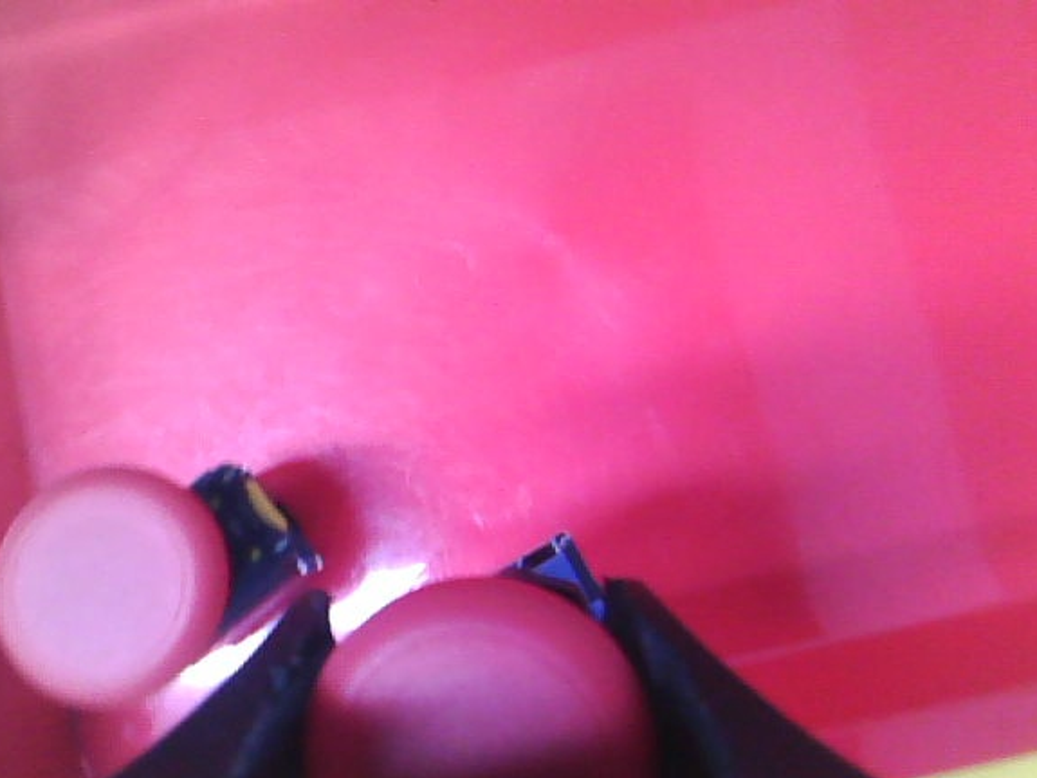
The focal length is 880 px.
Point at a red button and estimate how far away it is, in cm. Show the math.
Position in the image: (482, 731)
Edge pixels: (309, 722), (650, 722)
Size in pixels = 650 - 309 = 341 px
Actual size ≈ 3.4 cm
Distance from the camera = focal length · actual size / size in pixels = 880 · 3.4 / 341 = 8.8 cm
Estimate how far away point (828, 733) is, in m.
0.182
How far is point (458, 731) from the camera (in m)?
0.086
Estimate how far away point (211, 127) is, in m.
0.237
